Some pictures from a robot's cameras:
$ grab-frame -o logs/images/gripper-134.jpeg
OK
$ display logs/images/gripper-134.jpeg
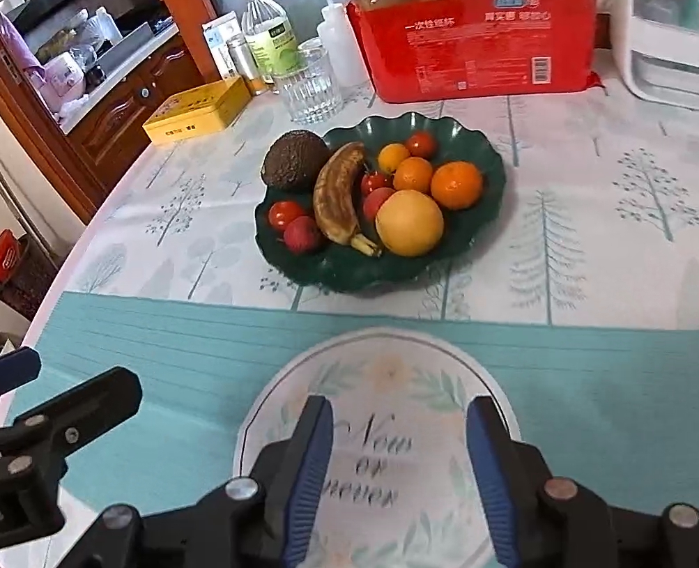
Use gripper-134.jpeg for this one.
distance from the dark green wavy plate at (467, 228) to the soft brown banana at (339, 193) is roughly 12 cm
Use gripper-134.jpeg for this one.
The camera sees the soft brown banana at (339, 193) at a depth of 38 cm.
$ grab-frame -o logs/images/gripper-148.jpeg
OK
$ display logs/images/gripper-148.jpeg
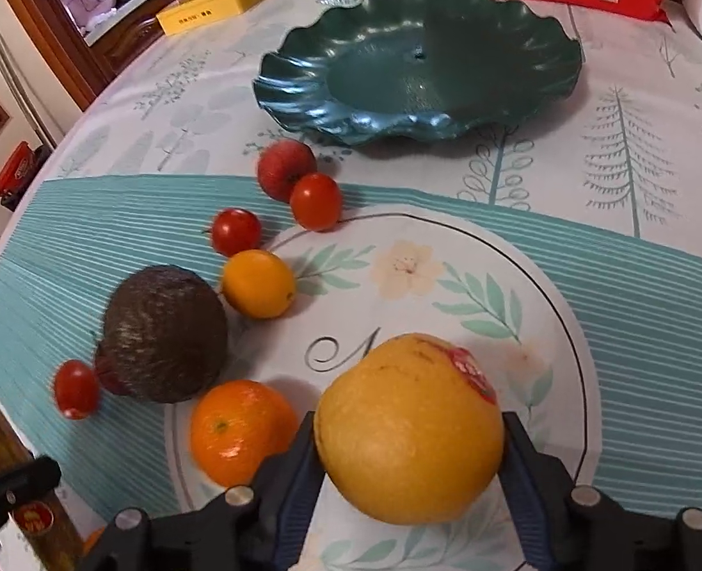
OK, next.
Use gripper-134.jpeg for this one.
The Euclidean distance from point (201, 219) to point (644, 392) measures 48 cm.
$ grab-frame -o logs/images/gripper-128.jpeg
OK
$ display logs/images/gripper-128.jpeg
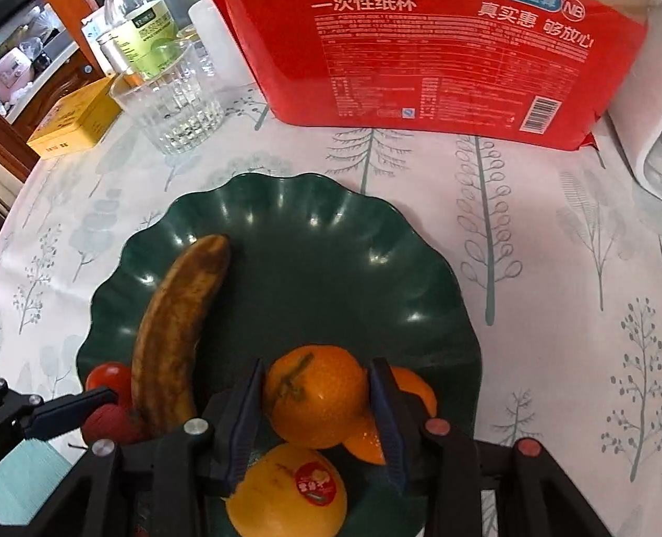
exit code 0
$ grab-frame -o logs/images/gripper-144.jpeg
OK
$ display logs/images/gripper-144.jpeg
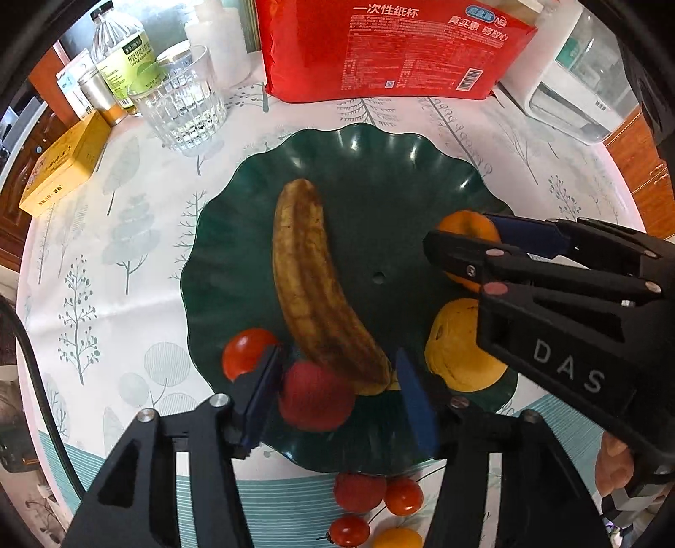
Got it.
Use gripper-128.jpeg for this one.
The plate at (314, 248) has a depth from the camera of 19 cm.
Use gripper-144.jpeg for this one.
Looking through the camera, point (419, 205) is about 18 cm away.
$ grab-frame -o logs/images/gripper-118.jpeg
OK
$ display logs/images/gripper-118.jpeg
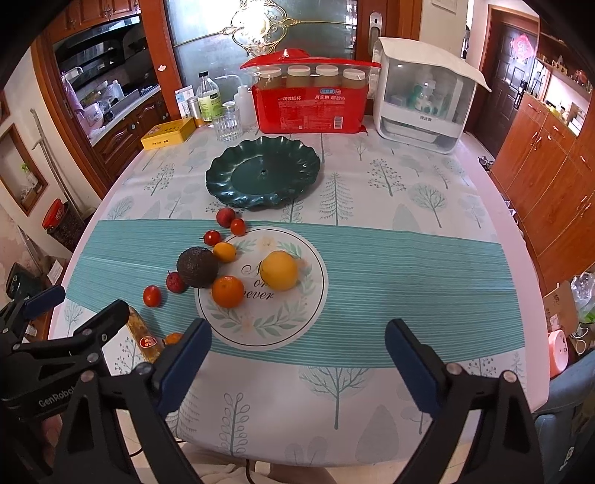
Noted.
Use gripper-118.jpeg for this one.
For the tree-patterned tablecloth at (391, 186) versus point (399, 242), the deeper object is the tree-patterned tablecloth at (391, 186).
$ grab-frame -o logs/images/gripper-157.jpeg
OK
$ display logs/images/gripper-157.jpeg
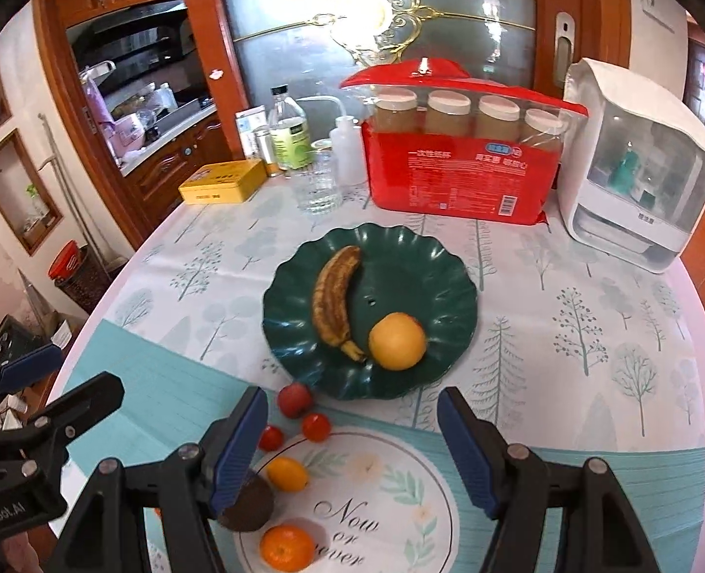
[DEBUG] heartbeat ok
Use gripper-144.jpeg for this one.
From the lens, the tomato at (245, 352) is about 13 cm away.
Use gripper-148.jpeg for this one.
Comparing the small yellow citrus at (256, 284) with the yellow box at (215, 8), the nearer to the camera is the small yellow citrus.
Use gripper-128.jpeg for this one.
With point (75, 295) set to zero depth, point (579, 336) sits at -6 cm.
